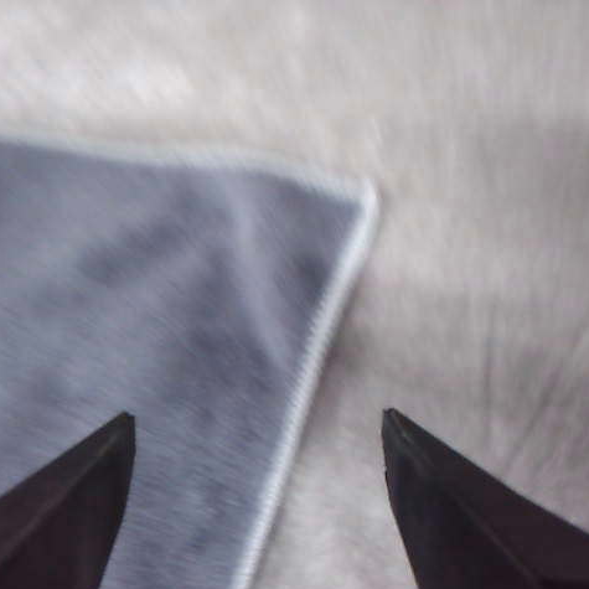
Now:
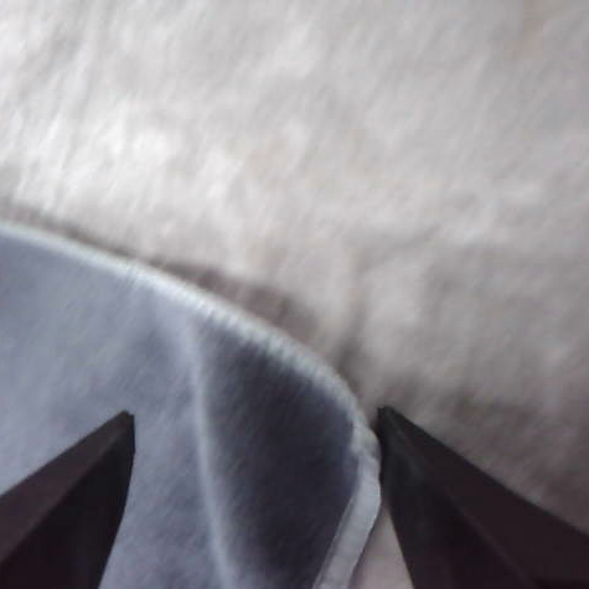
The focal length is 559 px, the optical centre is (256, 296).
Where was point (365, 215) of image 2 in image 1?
[343, 113]
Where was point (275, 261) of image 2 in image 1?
[282, 145]
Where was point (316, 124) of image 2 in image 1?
[309, 69]
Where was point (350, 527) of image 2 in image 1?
[339, 270]
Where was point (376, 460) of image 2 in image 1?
moved
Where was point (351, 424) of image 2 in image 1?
[340, 216]
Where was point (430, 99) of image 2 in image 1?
[381, 53]
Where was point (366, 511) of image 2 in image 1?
[349, 259]
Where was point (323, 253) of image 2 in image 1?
[315, 136]
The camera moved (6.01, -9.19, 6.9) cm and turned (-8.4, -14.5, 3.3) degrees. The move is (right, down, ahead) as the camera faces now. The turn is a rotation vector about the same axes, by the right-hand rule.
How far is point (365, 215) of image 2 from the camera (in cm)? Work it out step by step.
Same point in image 1: (343, 113)
Lens distortion: small
With the camera's turn undone = (343, 113) rotated by (8.4, 14.5, -3.3) degrees = (493, -12)
Disparity in y = -12 - 215 = -227 px
Pixels from centre = -12 - 296 = -308 px
Depth = (focal length × move down - pixels from centre × move ahead) / disparity = (559 × (-9.19) - (-308) × 6.9) / (-227) = (-5137.21 - (-2125.2)) / (-227) = -3012.01 / (-227) = 13.3 cm
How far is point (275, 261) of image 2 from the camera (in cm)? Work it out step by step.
Same point in image 1: (282, 145)
Lens distortion: small
With the camera's turn undone = (282, 145) rotated by (8.4, 14.5, -3.3) degrees = (422, 37)
Disparity in y = 37 - 261 = -224 px
Pixels from centre = 37 - 296 = -259 px
Depth = (focal length × move down - pixels from centre × move ahead) / disparity = (559 × (-9.19) - (-259) × 6.9) / (-224) = (-5137.21 - (-1787.1)) / (-224) = -3350.11 / (-224) = 15.0 cm
